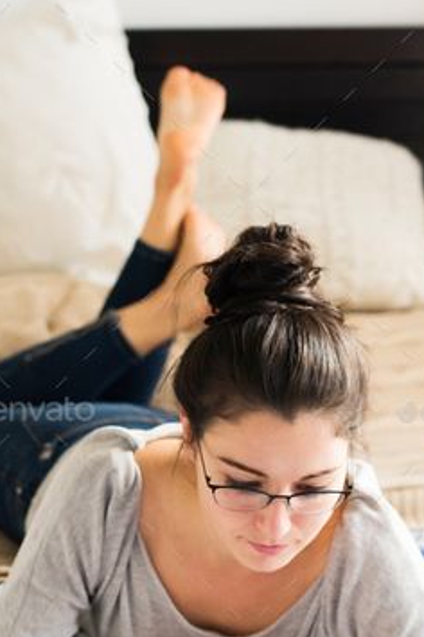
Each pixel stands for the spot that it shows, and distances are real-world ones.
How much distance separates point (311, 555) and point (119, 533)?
19 cm

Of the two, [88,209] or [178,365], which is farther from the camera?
[88,209]

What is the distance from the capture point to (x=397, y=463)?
209 centimetres

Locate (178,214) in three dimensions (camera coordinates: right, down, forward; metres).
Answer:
(-0.05, -0.14, 2.13)

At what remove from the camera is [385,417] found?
2276 millimetres

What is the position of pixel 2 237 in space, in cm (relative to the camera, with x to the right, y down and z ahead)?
(-37, -14, 274)

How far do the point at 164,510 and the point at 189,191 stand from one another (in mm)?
746

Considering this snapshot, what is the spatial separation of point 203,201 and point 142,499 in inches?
54.8

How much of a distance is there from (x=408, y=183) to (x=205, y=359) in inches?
66.7

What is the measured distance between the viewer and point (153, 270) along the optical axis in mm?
2137

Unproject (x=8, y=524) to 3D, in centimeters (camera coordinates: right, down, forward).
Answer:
(-25, 26, 191)

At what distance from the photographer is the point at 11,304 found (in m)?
2.51

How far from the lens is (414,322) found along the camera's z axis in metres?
2.73

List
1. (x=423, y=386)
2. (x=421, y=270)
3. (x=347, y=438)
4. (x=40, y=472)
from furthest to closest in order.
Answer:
1. (x=421, y=270)
2. (x=423, y=386)
3. (x=40, y=472)
4. (x=347, y=438)

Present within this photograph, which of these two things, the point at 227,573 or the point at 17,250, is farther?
the point at 17,250

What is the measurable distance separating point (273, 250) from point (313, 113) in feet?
5.59

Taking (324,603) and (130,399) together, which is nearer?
(324,603)

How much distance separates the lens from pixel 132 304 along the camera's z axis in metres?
2.15

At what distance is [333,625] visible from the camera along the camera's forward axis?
1.47m

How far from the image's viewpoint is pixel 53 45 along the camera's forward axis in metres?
2.82

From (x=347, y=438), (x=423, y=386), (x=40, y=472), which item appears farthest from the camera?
(x=423, y=386)

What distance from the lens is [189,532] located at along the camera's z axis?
1.49 meters

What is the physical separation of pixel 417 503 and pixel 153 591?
573 mm
